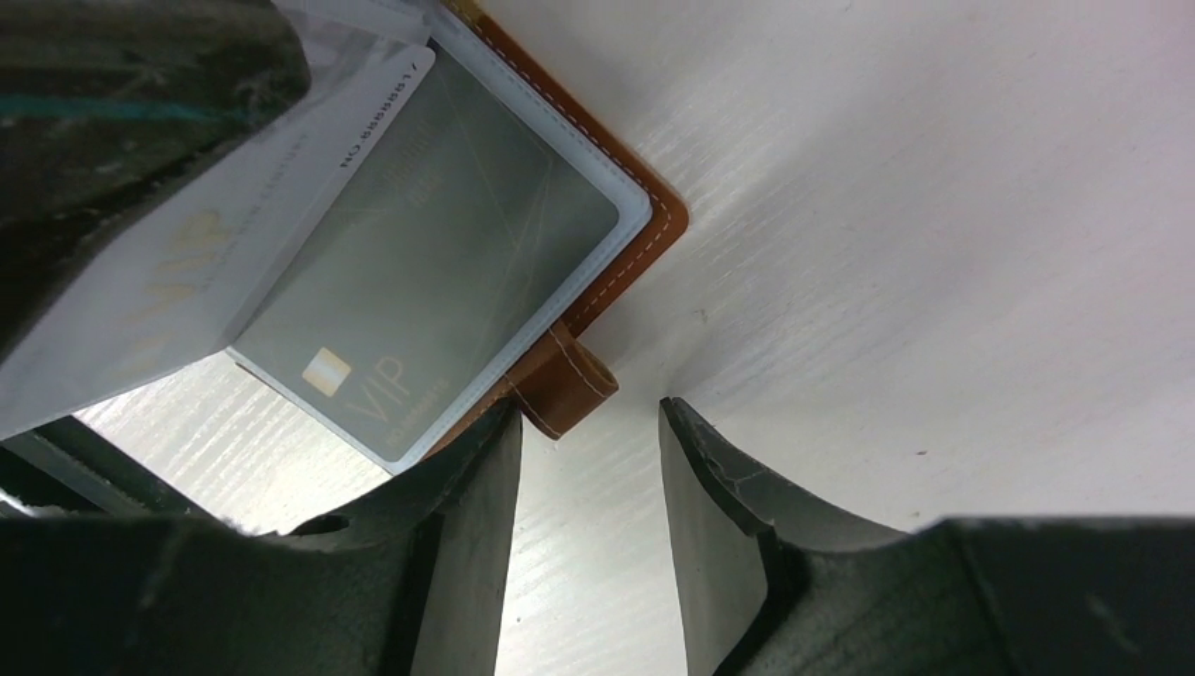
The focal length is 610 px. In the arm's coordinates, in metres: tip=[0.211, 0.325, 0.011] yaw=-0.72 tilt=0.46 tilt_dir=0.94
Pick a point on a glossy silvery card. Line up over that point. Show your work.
Glossy silvery card: at (486, 211)
Spot straight below the gripper: (588, 408)
Error right in the image ≈ -0.021 m
Error up in the image ≈ 0.048 m
Image right, in the arm's axes = (cos(yaw), sin(yaw)) = (cos(-0.72), sin(-0.72)) = (0.752, -0.659)
Image up, in the arm's axes = (-sin(yaw), cos(yaw)) = (0.659, 0.752)
Move = error right · image right + error up · image up = -0.021 · (0.752, -0.659) + 0.048 · (0.659, 0.752) = (0.016, 0.050) m
Goal = tip + move = (0.211, 0.325) + (0.016, 0.050) = (0.227, 0.375) m
Distance to move = √(0.016² + 0.050²) = 0.052 m
Lined up already (within 0.02 m)? 0.052 ≥ 0.02, so no
